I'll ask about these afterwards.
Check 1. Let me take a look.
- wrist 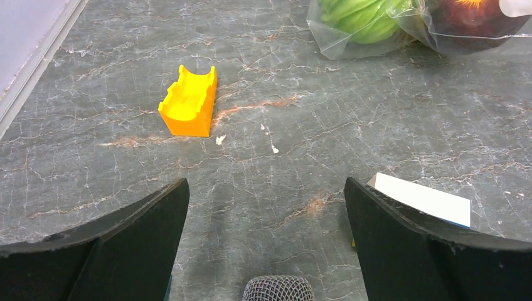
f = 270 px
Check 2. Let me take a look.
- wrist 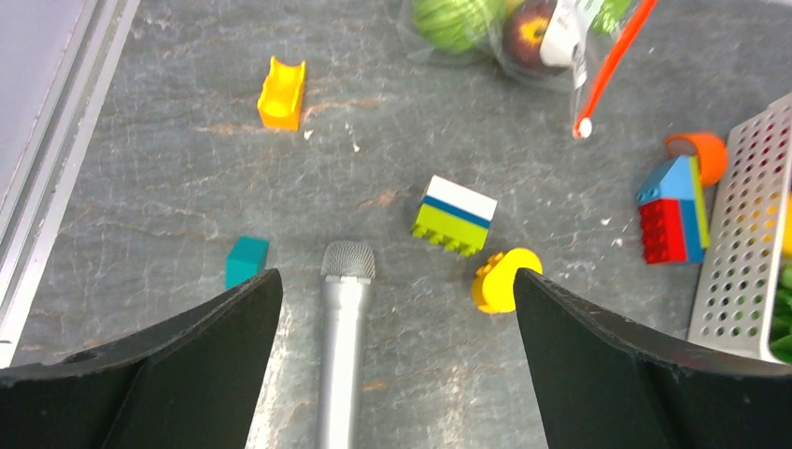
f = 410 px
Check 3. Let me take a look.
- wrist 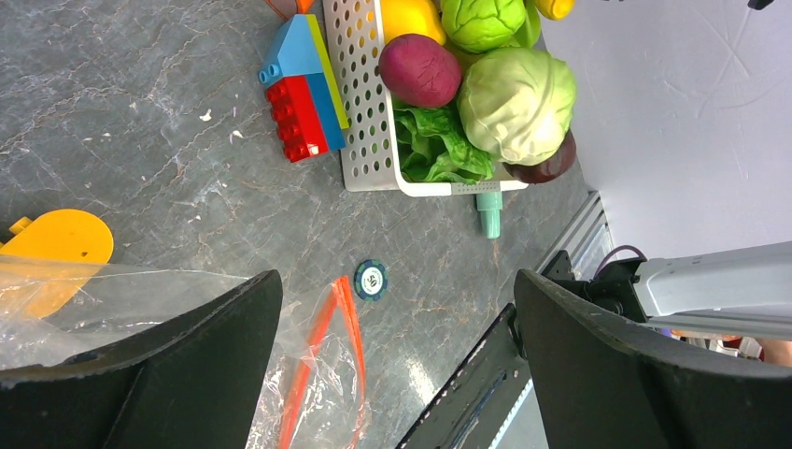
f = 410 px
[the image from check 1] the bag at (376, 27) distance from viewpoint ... 233mm
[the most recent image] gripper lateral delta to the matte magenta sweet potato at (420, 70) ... 16mm right
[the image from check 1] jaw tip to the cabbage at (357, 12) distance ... 173mm
